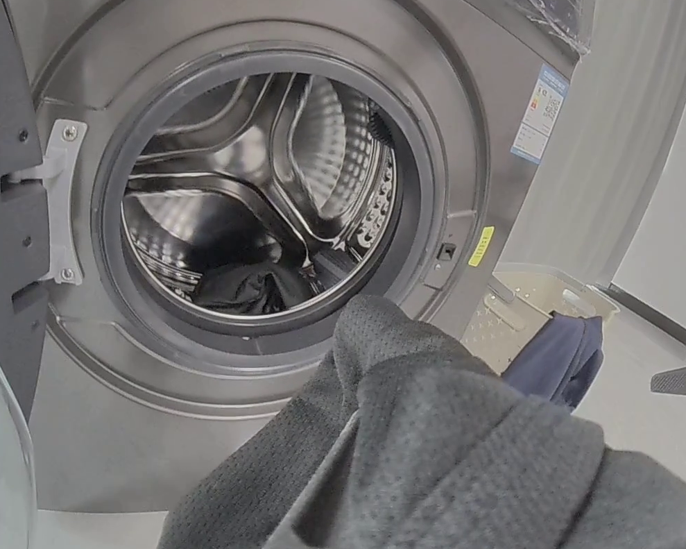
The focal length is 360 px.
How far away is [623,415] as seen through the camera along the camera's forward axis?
936 millimetres

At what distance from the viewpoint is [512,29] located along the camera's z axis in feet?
0.913

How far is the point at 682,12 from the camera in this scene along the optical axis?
3.455 feet

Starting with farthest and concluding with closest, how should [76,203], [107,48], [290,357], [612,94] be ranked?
[612,94]
[290,357]
[76,203]
[107,48]

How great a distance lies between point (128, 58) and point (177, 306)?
250 millimetres

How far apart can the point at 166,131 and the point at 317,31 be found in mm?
336

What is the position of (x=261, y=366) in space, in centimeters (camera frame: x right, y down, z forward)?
(-8.9, 10.0, 38.8)

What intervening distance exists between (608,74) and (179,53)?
162.1 cm

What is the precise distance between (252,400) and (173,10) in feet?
1.262

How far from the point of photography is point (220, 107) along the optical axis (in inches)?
18.97

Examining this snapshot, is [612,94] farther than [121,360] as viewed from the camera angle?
Yes

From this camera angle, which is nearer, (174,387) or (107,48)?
(107,48)

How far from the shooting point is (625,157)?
4.695 ft

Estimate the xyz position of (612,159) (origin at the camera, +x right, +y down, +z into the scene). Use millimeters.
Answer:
(1302, -529, 1390)

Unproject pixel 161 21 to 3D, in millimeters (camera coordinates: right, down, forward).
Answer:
(-129, -165, 197)

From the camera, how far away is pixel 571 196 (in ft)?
4.544

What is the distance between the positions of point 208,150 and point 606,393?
137.3 cm

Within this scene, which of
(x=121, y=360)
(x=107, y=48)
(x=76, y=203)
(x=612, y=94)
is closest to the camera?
(x=107, y=48)

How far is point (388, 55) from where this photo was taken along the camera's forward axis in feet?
0.874

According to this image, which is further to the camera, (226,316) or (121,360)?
(226,316)

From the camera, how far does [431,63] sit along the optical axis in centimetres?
28.0

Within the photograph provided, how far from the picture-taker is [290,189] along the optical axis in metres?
0.598

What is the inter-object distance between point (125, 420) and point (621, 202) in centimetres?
226.6
